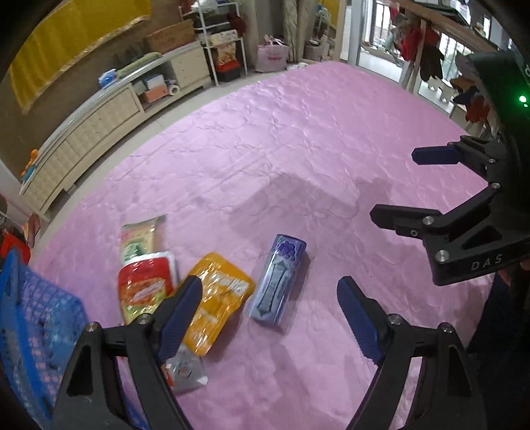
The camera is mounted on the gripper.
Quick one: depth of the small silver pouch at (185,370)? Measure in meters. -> 0.132m
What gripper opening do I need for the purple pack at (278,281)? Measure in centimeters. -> 2.8cm
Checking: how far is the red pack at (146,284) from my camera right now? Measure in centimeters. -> 16.1cm
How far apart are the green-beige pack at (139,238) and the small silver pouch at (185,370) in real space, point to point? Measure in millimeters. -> 145mm
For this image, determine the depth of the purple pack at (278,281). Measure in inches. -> 6.2in
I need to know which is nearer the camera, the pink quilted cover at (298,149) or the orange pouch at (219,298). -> The orange pouch
